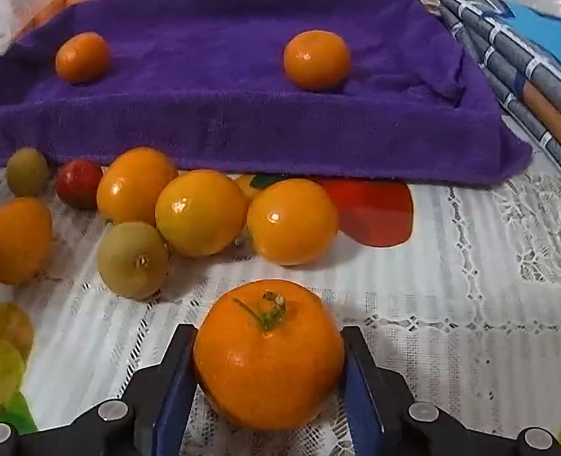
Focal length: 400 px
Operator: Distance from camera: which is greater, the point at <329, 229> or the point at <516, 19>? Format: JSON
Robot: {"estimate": "point at <516, 19>"}
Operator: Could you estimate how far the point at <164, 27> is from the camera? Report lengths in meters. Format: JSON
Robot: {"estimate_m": 0.311}
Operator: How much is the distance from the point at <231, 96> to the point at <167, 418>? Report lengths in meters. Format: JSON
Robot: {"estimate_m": 0.134}
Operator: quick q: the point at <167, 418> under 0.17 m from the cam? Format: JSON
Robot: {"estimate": true}
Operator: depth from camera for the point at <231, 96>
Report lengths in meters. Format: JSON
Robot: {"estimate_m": 0.165}
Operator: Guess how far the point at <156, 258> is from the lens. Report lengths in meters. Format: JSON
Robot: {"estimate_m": 0.133}
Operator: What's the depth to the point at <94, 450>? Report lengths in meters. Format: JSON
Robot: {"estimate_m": 0.058}
